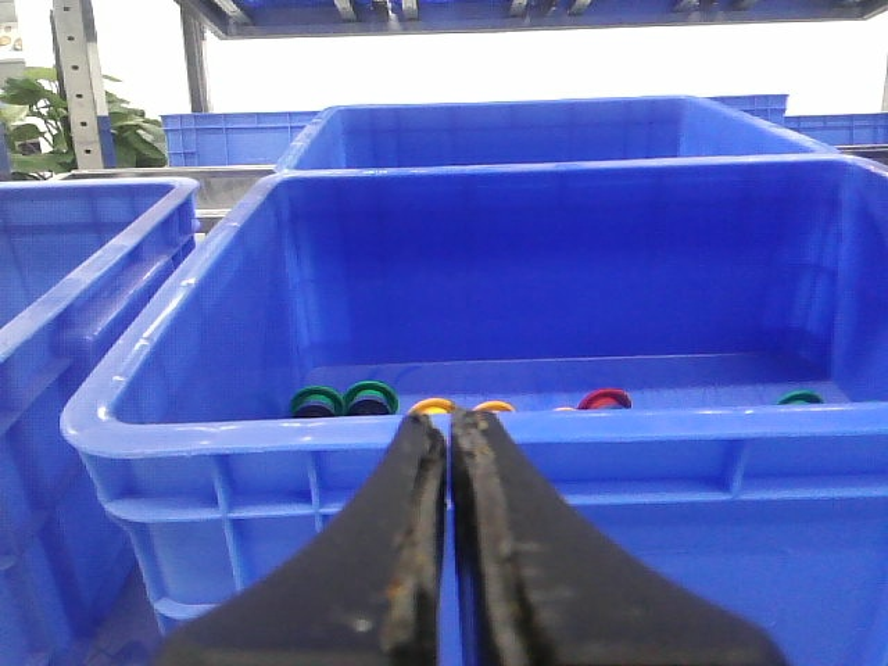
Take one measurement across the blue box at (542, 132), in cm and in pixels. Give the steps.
Physical span: about 43.0 cm
Edges: (295, 140), (775, 125)
Apparent span = sqrt((775 - 295)^2 + (140 - 125)^2) = 480 px
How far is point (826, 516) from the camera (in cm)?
22.9
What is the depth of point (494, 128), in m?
0.77
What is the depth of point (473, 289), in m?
0.52
